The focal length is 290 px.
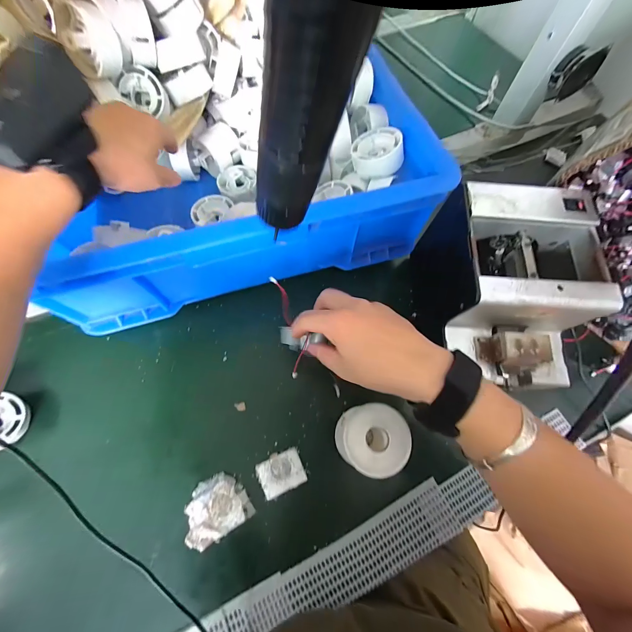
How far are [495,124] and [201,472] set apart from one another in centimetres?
65.5

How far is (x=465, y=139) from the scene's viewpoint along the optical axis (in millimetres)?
462

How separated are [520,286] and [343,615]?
0.958 ft

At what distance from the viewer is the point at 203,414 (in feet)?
1.09

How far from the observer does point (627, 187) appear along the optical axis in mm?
355

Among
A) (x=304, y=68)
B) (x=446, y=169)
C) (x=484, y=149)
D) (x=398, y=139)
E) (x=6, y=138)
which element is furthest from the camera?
(x=484, y=149)

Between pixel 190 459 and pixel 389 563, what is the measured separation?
0.757 feet

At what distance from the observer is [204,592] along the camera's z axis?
10.85 inches

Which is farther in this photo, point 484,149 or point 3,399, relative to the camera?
point 484,149

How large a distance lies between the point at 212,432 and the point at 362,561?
0.663 feet

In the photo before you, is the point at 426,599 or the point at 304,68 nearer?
the point at 304,68

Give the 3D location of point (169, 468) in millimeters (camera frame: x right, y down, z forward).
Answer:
(-158, 165, 313)

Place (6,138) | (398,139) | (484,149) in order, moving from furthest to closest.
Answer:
(484,149), (398,139), (6,138)

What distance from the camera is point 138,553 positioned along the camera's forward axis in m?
0.28

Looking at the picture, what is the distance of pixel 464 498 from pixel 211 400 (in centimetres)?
29.9

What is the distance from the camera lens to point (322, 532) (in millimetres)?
295

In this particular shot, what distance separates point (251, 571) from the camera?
0.28 m

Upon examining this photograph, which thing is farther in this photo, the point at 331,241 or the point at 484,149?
the point at 484,149

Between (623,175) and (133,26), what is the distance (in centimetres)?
57.6

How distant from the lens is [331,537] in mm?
295

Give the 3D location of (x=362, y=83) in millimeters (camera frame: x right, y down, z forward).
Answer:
(51, -258, 321)

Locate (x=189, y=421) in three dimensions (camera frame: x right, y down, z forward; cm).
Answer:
(-14.5, 12.0, 33.0)

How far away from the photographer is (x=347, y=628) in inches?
8.12
